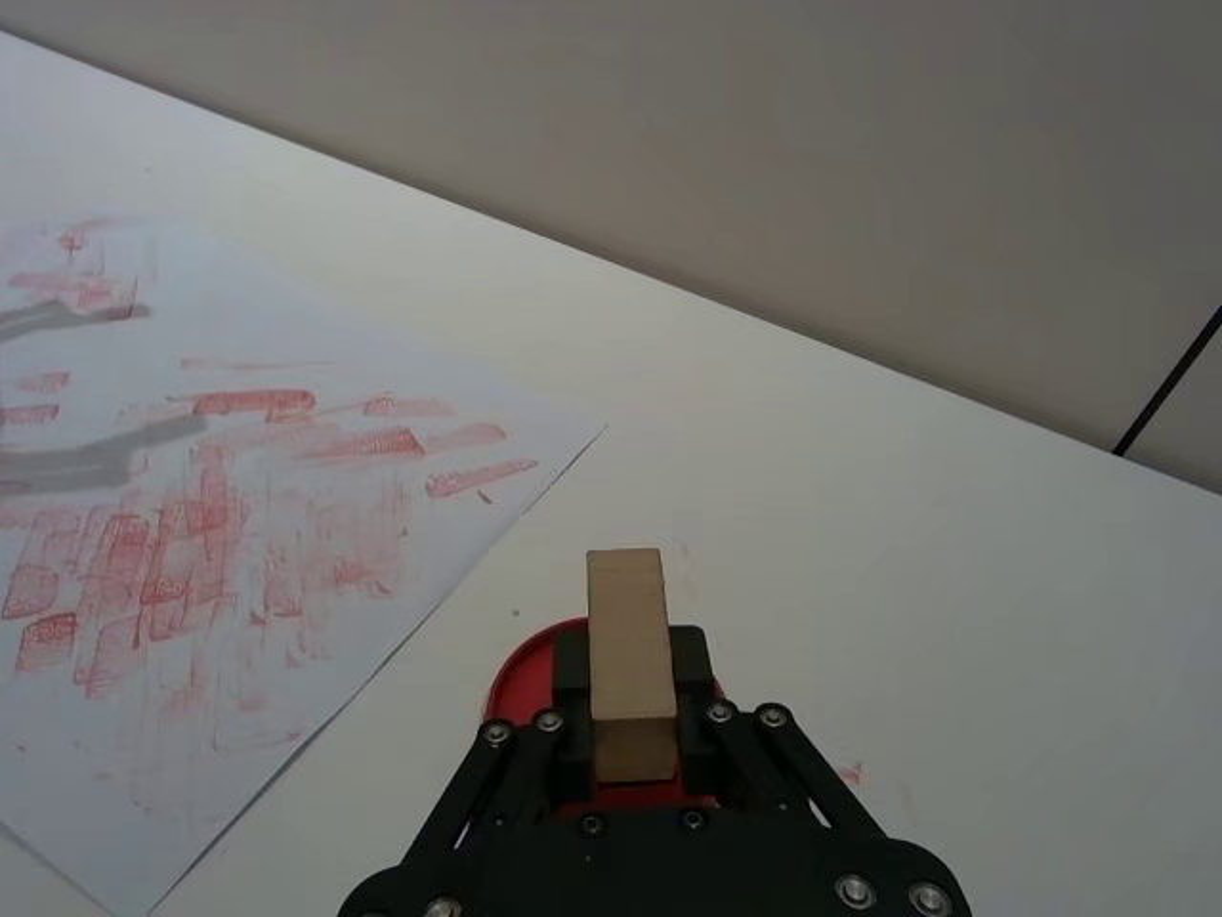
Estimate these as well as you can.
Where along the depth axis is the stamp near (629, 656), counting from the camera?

6.1 inches.

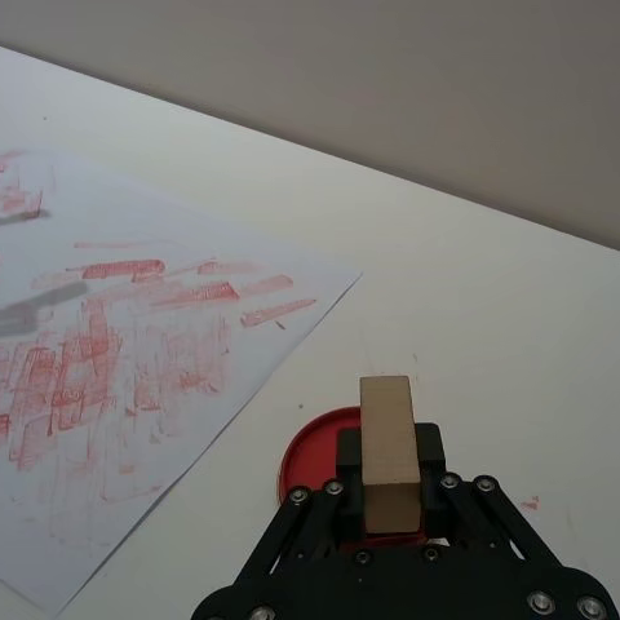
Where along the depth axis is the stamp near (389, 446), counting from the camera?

6.1 inches.

